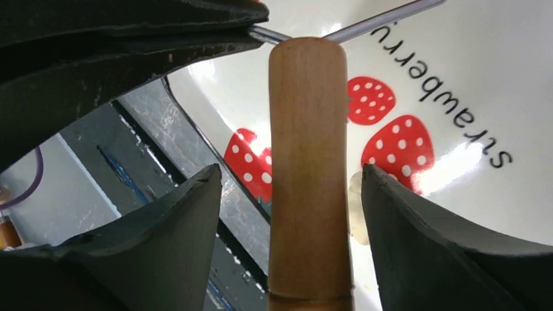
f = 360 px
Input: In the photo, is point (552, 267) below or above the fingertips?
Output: below
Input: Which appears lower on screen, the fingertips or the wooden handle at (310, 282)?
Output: the wooden handle at (310, 282)
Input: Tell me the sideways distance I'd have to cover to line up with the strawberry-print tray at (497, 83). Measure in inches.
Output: right: 4.3 inches
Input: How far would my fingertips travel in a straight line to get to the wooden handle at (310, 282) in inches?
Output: about 2.0 inches
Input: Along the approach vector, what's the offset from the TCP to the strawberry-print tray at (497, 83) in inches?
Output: about 2.3 inches
